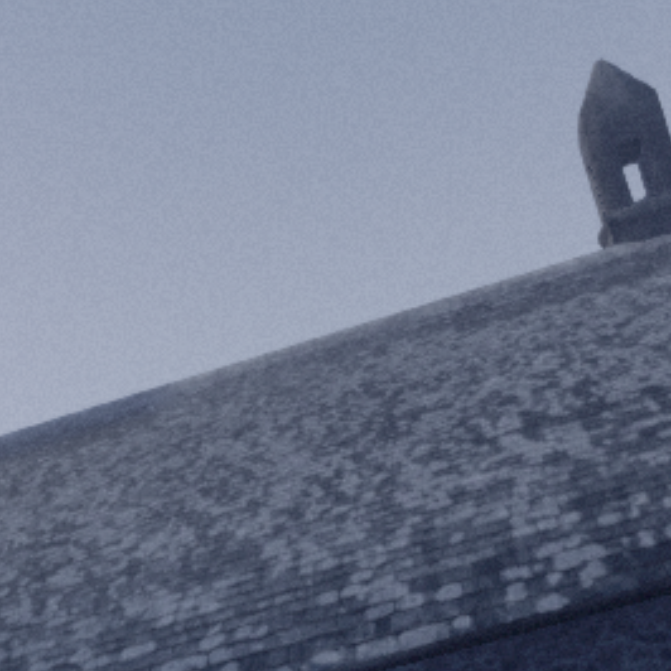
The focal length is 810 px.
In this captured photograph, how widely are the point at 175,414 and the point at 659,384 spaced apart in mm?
9931

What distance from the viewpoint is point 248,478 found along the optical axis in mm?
14393

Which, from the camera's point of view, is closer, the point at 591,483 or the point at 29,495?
the point at 591,483

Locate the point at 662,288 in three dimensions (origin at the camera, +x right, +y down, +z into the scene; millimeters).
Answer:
(6317, -854, 15250)

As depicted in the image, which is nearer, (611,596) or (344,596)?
(611,596)

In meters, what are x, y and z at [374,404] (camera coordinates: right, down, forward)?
(0.78, 1.37, 15.13)

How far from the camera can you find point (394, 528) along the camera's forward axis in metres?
11.8

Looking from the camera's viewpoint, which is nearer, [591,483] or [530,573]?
[530,573]

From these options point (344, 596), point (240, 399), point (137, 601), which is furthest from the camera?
point (240, 399)

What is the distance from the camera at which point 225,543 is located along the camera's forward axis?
42.7ft

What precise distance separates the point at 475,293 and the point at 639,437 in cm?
638

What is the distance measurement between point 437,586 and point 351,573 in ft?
4.65

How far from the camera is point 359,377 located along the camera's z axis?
53.4ft

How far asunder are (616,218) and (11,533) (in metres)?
13.5

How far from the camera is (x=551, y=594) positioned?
31.6ft

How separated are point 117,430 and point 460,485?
8.66 metres

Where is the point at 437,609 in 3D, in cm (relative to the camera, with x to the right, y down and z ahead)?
(135, 364, 1015)

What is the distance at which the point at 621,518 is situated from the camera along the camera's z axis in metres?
10.3

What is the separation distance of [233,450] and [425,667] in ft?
22.0

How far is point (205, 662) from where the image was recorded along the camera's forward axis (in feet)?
35.8

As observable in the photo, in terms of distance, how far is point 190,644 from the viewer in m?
11.3

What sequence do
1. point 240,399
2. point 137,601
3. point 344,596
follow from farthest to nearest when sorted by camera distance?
point 240,399, point 137,601, point 344,596

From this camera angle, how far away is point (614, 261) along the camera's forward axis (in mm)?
16597
